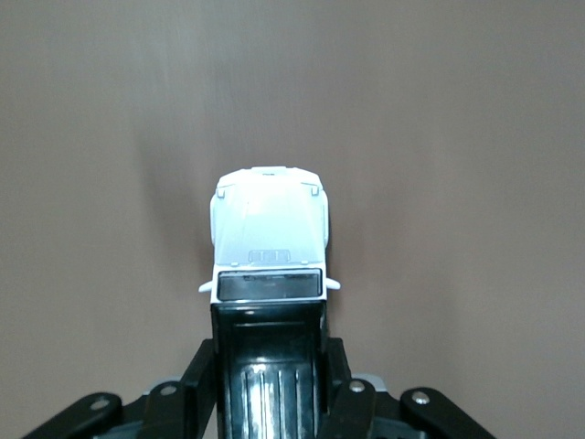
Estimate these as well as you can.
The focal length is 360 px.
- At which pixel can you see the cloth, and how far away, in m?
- not found
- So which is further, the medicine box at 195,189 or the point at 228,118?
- can't see any medicine box
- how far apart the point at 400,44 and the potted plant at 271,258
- no potted plant visible
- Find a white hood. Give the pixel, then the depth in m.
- 271,224, 0.146 m
